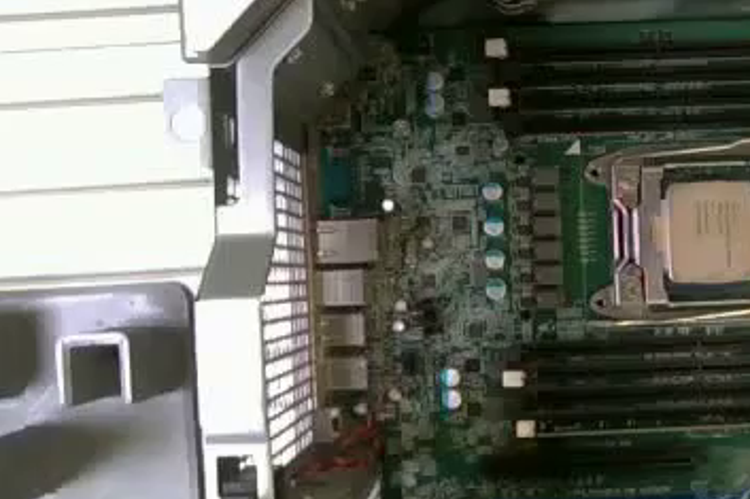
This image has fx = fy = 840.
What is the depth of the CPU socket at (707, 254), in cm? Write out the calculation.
Physical span ≈ 7.3 cm
Edge pixels: (704, 146), (710, 318)
Span in pixels = √((710 - 704)² + (318 - 146)²) = 172 px
Distance = focal length × physical span / span in pixels = 840 × 7.3 / 172 = 35.7 cm
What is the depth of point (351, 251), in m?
0.329
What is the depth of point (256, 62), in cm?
22.4
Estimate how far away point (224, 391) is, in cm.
20.8
